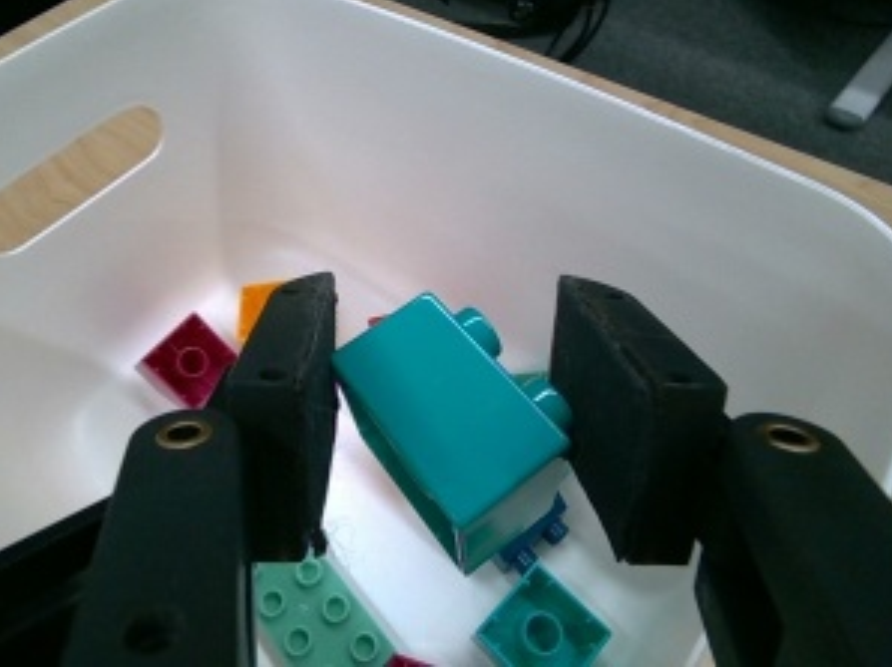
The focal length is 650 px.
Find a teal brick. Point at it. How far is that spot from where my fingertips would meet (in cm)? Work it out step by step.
Where the fingertips would meet: pixel (441, 357), depth ≈ 11.2 cm
Teal brick: pixel (447, 423), depth ≈ 9.4 cm
Ahead = object depth - fingertip depth = 9.4 - 11.2 = -1.8 cm
Right of the fingertips ≈ -0.1 cm
Down from the fingertips ≈ 0.8 cm
Straight-line distance = √(ahead² + right² + down²) = √((-1.8)² + (-0.1)² + 0.8²) = 2.0 cm
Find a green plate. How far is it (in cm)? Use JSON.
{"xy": [321, 605], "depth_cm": 22.6}
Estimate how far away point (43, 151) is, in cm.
23.4
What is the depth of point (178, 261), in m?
0.307
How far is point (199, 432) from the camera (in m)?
0.074
